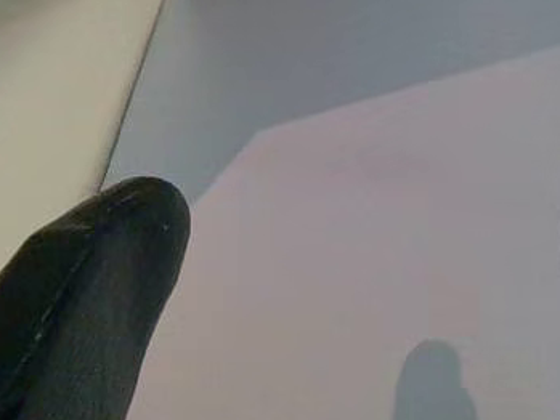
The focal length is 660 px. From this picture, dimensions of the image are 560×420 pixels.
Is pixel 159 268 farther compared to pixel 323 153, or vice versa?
pixel 323 153

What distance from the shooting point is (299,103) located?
0.35 metres

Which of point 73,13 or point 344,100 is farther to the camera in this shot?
point 73,13

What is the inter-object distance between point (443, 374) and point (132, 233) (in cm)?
12.2

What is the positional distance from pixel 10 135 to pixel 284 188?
0.12 m

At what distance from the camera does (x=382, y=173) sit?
26.7 centimetres

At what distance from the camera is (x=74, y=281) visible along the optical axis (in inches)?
2.79

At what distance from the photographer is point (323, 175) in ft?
0.93

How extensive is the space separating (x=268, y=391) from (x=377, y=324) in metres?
0.04

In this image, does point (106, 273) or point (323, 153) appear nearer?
point (106, 273)

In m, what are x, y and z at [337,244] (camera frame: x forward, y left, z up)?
(0.241, -0.022, -0.012)

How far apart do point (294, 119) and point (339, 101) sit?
25mm

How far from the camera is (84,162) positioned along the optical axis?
34.2cm

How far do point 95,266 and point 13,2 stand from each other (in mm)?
287

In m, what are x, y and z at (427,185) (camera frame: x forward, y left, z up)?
(0.251, -0.058, 0.010)

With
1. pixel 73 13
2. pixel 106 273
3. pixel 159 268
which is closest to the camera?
pixel 106 273

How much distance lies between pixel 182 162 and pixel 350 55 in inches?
4.73

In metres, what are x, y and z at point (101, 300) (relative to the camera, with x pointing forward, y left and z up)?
(0.075, 0.019, -0.010)

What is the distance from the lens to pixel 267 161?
0.31 metres

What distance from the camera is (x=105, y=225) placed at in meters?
0.08

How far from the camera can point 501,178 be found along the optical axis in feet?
0.78

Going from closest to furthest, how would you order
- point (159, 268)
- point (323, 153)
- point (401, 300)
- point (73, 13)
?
point (159, 268) → point (401, 300) → point (323, 153) → point (73, 13)

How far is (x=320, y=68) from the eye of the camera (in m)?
0.38
